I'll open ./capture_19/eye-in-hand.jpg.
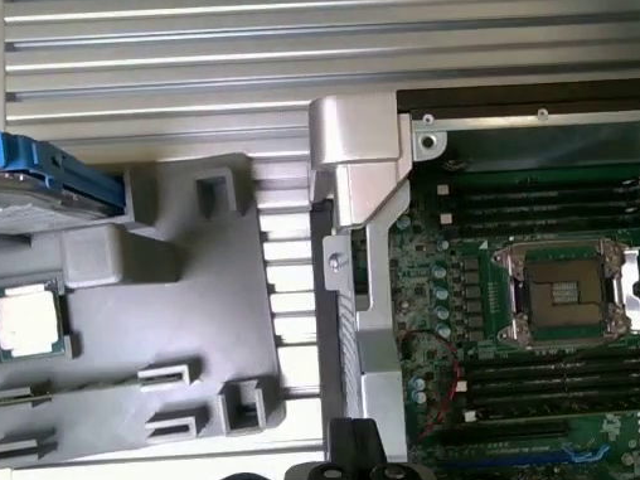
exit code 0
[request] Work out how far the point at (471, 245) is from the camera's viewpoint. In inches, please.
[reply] 14.2 in.
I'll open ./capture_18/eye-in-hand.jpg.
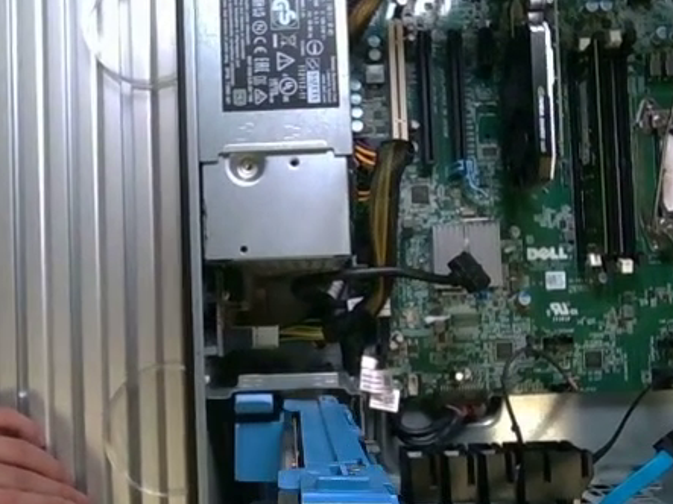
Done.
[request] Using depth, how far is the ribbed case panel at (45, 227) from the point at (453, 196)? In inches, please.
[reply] 11.5 in.
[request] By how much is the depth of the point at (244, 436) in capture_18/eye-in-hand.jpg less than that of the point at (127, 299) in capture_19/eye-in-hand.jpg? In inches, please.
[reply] 4.2 in.
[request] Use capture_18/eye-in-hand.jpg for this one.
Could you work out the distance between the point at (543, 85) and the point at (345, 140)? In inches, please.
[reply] 5.9 in.
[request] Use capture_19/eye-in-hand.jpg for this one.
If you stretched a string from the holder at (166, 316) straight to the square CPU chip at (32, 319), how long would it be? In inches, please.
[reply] 3.7 in.
